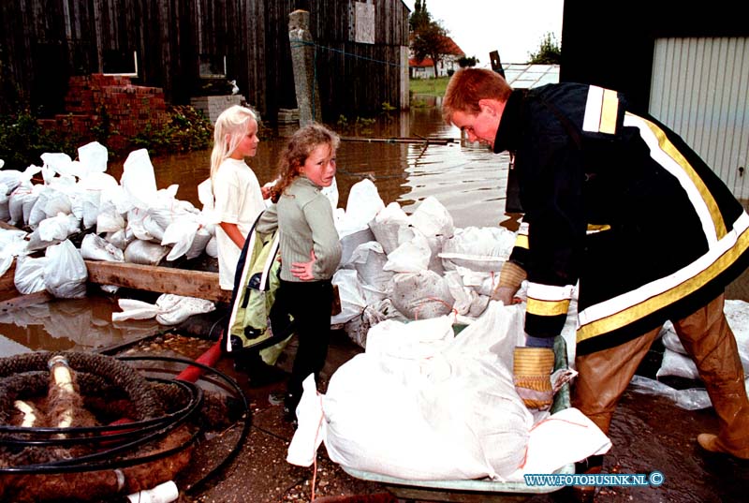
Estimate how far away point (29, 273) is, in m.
5.277
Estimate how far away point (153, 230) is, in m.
5.184
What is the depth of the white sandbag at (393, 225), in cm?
429.7
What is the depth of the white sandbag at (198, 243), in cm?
509.4
